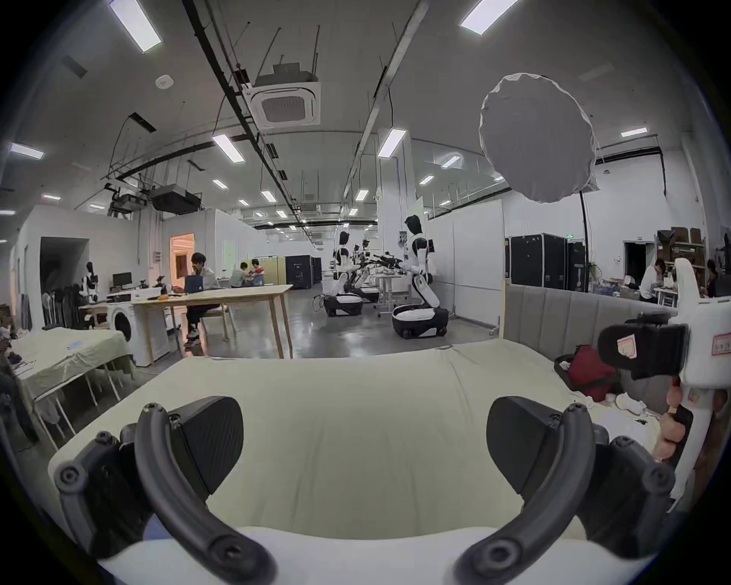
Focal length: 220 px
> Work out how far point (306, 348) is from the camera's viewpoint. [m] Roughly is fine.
Roughly 2.5 m.
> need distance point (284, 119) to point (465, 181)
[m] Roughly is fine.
Roughly 8.2 m.
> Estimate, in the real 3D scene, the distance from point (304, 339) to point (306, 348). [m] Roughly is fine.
Roughly 0.3 m.
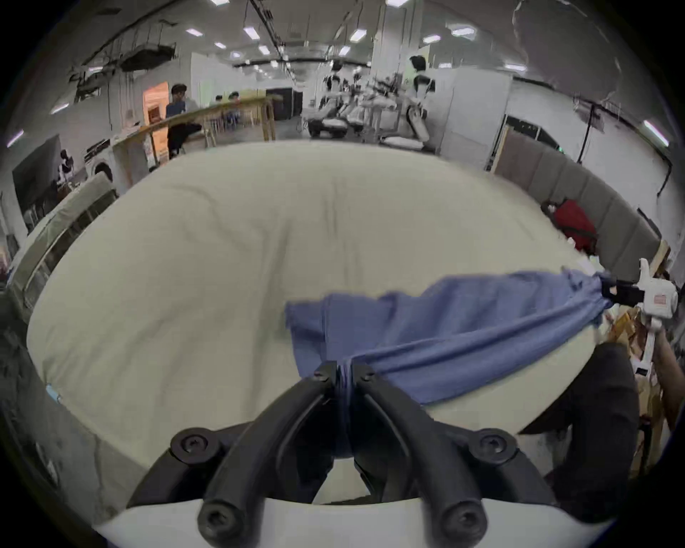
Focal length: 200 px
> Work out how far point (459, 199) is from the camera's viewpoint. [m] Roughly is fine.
Roughly 0.5 m.
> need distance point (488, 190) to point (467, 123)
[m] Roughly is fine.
Roughly 2.6 m.
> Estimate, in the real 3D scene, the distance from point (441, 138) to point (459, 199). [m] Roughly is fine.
Roughly 3.2 m.
